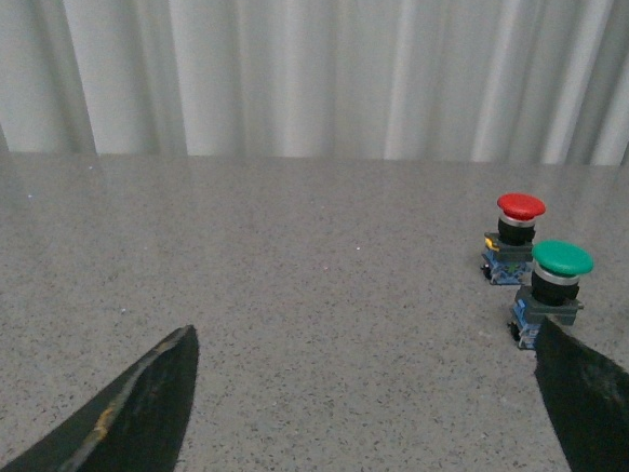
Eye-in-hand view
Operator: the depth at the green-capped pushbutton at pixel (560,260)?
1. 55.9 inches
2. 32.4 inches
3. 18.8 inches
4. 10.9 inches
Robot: 4.
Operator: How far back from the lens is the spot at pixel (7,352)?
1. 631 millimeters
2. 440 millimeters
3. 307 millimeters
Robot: 3.
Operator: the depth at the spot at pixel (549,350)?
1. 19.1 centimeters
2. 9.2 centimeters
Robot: 2.
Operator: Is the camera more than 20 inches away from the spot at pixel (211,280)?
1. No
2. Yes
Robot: 1.
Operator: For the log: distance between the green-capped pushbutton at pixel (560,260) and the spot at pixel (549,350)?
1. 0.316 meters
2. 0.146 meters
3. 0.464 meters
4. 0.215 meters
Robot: 4.
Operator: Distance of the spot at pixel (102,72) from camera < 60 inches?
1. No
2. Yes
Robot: 2.
